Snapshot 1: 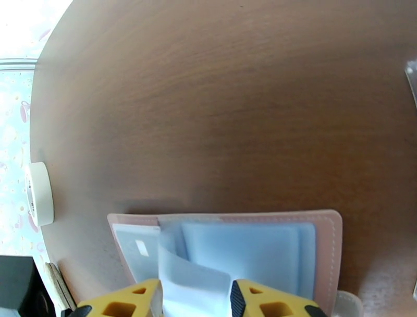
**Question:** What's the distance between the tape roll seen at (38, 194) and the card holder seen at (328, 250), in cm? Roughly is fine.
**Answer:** 38

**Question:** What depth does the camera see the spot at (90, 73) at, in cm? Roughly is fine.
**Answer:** 18

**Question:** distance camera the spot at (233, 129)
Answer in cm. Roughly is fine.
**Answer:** 10

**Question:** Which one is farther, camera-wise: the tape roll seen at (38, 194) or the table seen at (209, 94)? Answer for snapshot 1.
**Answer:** tape roll

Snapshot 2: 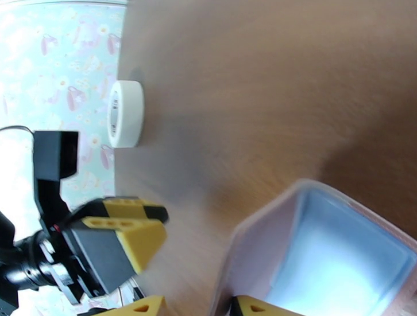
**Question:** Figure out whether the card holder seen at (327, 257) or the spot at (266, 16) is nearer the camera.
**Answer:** card holder seen at (327, 257)

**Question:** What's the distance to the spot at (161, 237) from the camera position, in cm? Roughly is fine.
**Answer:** 17

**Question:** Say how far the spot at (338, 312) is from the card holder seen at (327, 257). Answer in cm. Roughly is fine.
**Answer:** 4

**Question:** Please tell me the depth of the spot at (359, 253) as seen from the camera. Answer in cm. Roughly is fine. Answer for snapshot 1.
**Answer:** 7

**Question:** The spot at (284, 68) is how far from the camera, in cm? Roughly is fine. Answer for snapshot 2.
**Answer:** 14

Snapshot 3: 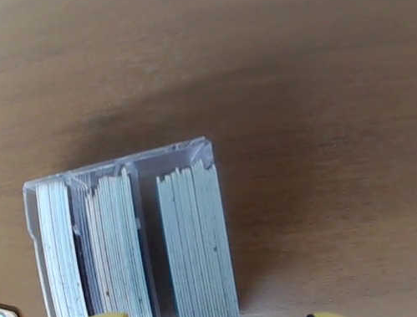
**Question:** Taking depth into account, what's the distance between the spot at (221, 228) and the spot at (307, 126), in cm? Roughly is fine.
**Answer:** 10

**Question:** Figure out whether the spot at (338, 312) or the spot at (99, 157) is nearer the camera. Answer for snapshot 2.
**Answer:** spot at (338, 312)

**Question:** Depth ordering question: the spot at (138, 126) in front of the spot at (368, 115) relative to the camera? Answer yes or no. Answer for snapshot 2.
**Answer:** No.

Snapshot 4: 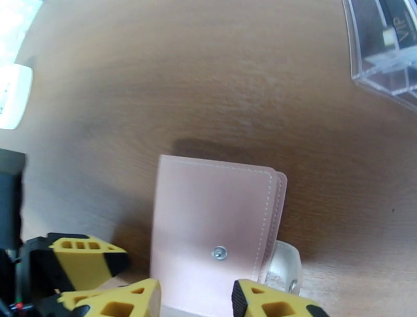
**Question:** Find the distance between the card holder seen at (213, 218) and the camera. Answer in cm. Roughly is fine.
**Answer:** 13

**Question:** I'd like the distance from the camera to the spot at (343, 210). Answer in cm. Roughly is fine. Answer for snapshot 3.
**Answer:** 17

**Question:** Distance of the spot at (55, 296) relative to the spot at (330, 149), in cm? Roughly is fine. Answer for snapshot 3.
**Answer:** 15

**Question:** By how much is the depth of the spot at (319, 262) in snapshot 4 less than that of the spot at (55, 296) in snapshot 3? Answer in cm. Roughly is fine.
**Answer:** 2

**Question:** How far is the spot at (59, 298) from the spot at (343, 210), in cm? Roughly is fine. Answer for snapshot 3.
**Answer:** 14

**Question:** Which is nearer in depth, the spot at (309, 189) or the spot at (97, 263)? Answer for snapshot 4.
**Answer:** spot at (309, 189)

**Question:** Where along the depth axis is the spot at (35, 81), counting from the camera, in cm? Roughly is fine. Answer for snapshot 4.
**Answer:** 24

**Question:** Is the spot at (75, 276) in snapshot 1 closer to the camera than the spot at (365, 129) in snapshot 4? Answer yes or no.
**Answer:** No.

